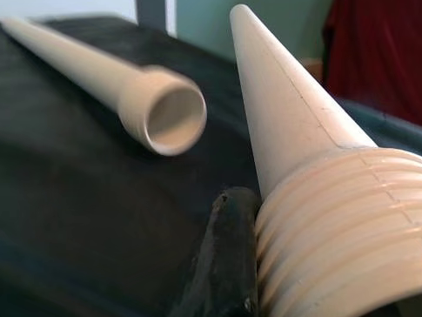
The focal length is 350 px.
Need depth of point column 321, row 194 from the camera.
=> 6.4 centimeters
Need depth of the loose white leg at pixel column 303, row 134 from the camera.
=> 9.0 centimeters
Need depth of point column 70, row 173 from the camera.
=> 19.6 centimeters
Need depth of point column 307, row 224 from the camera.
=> 6.1 centimeters
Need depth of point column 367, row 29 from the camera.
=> 85.8 centimeters
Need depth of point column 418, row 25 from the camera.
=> 80.7 centimeters
